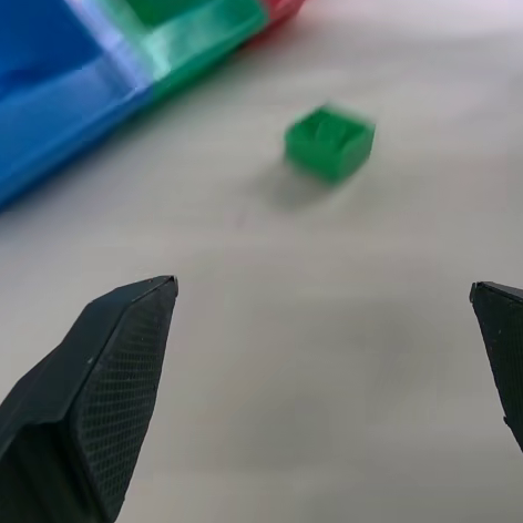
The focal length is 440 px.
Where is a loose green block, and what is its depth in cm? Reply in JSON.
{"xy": [328, 142], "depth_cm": 20.7}
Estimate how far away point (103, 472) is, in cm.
6.3
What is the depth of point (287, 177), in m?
0.212
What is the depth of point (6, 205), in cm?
19.6
